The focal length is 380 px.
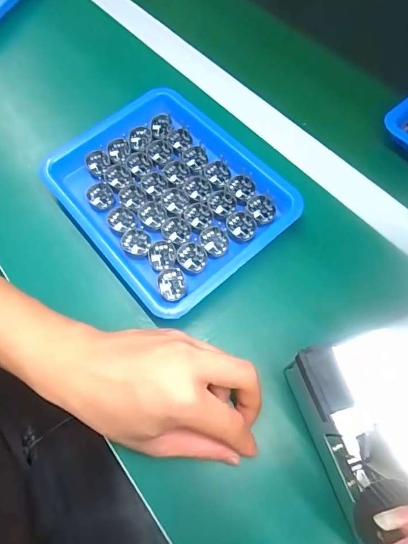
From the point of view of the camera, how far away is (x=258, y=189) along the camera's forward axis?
36.7cm

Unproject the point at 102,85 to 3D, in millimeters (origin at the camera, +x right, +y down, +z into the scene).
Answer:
(-167, -309, 590)

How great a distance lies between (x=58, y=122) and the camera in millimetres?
654

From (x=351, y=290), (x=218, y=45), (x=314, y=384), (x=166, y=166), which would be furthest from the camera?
(x=218, y=45)

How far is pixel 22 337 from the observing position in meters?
0.277

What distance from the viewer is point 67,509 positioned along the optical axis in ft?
1.380

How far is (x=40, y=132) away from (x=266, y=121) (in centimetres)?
46.0

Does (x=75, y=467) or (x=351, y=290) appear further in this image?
(x=75, y=467)

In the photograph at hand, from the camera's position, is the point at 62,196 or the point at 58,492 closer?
the point at 62,196

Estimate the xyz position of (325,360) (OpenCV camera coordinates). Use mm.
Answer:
(73, 53, 243)

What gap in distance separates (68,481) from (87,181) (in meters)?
0.327

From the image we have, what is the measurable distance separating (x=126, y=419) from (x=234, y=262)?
0.154 metres

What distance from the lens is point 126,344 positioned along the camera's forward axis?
264 millimetres

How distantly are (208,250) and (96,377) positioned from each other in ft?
0.492

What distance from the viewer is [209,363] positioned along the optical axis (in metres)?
0.254

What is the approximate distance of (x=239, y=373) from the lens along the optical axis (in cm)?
26.3

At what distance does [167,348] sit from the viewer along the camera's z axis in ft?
0.830

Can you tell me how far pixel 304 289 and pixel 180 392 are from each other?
0.165 metres

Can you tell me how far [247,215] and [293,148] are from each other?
0.428ft

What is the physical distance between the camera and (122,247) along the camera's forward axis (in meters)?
0.348

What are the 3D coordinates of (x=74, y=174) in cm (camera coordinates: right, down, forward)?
(-13.7, -10.4, 38.6)

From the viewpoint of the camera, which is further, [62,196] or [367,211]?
[367,211]

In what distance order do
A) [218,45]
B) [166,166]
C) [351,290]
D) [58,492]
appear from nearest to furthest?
[351,290] < [166,166] < [58,492] < [218,45]
